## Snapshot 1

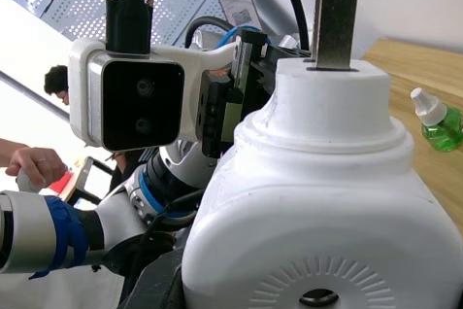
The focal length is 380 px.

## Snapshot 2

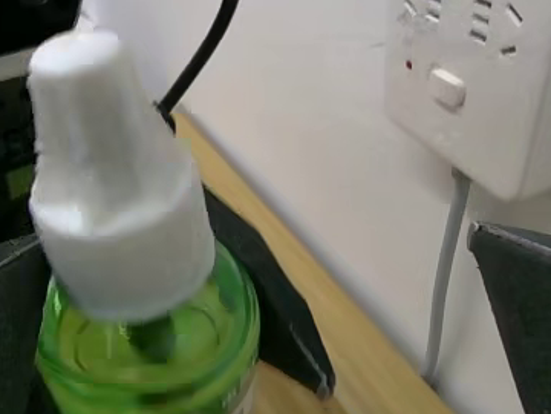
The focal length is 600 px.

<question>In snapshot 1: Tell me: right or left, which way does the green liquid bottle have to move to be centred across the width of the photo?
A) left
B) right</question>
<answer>A)</answer>
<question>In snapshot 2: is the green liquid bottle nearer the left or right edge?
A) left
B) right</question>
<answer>A)</answer>
